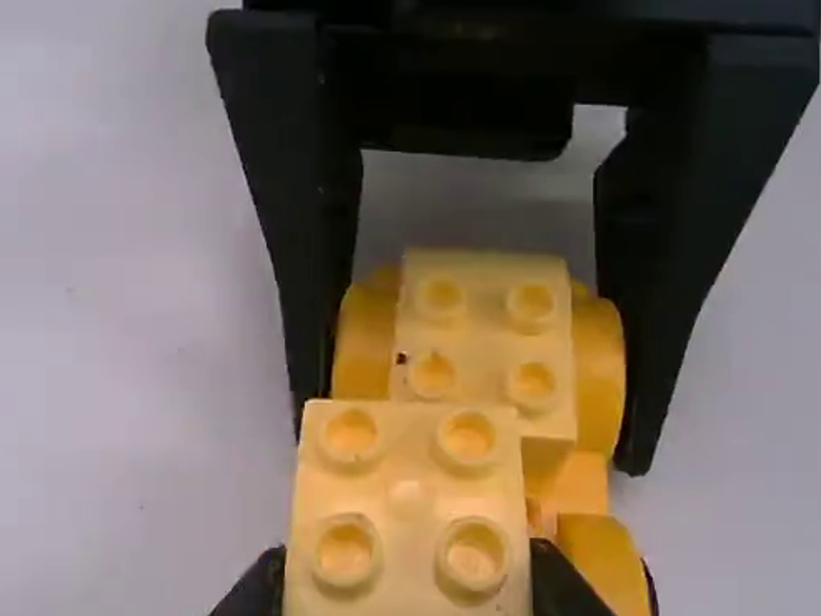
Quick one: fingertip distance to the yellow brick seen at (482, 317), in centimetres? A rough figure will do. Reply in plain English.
I estimate 5 cm.
